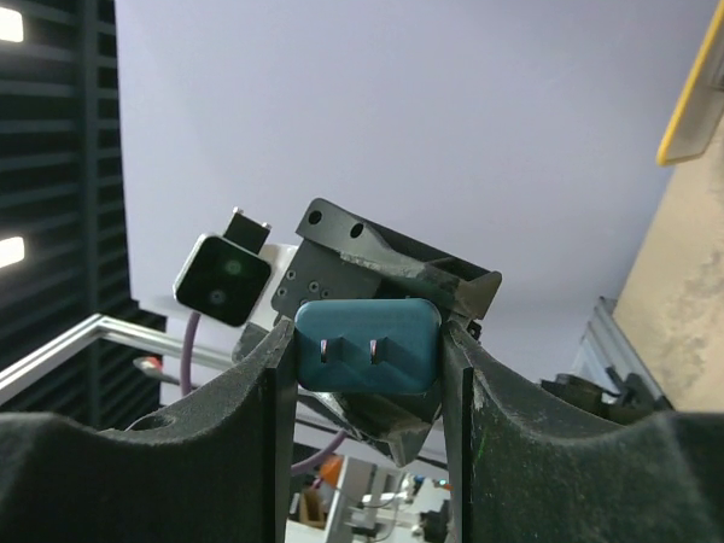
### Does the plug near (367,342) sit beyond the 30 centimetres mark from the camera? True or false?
False

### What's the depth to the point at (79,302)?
Roughly 302 centimetres

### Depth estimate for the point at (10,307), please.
Roughly 255 centimetres

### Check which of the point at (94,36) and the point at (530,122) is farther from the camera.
The point at (94,36)

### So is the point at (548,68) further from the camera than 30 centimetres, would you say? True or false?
True

